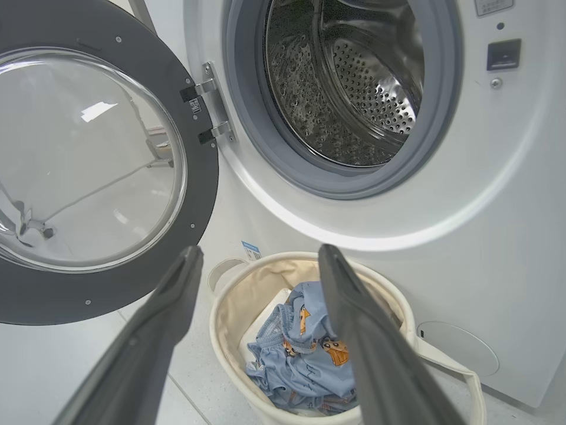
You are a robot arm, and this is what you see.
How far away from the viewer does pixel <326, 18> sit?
I'd estimate 61.7 cm.

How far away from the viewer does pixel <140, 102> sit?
I'd estimate 40.7 cm.

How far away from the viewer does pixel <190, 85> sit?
I'd estimate 45.7 cm.

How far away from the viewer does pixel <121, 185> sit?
I'd estimate 42.9 cm.

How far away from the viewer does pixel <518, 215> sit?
I'd estimate 28.2 cm.

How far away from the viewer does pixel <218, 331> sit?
I'd estimate 43.2 cm.

